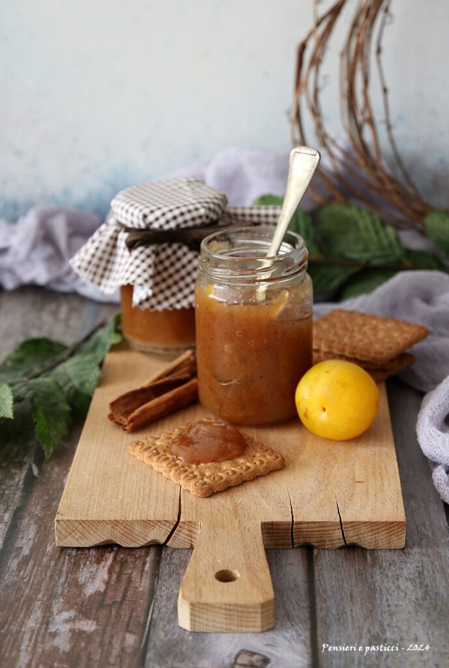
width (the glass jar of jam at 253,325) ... 6.2 cm
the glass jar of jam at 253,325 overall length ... 10.6 cm
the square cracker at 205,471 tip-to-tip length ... 7.9 cm
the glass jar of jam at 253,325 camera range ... 65.3 cm
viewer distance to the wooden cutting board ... 59.9 cm
